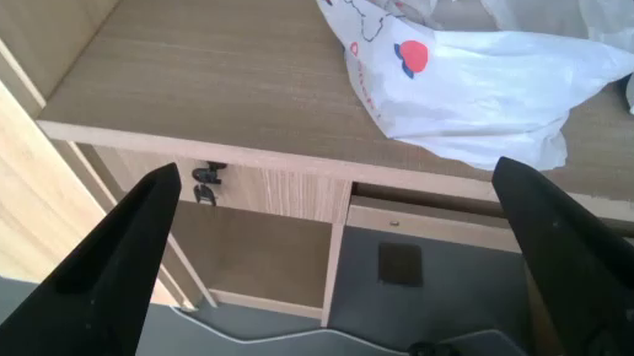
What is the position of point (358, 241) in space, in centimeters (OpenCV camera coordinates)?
(11.1, 17.4, 110.1)

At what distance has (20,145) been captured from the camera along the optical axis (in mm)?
440

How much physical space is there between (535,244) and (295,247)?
0.879 m

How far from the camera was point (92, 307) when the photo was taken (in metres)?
0.076

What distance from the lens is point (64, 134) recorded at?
40.1 centimetres

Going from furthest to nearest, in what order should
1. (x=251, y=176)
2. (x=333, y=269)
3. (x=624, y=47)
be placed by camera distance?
(x=333, y=269), (x=251, y=176), (x=624, y=47)

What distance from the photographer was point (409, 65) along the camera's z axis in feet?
1.069

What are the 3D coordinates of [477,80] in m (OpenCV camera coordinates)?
(0.121, -0.074, 0.314)

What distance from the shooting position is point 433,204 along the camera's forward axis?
0.472 m

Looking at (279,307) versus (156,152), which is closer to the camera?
(156,152)

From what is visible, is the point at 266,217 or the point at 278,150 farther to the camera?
the point at 266,217

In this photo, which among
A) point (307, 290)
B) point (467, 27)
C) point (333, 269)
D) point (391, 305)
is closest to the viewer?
point (467, 27)

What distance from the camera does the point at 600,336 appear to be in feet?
0.273

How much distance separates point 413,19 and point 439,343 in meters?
0.759

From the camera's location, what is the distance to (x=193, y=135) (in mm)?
381

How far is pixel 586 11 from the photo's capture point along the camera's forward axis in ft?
1.328

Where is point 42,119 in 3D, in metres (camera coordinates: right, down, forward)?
(-0.277, -0.059, 0.393)

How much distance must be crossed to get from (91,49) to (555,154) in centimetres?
48.9

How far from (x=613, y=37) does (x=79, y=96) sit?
0.506 meters

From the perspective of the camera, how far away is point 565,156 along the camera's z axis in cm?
37.2

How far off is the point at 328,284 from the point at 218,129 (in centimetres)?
43.3

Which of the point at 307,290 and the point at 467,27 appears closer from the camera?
the point at 467,27

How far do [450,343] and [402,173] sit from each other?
744 mm
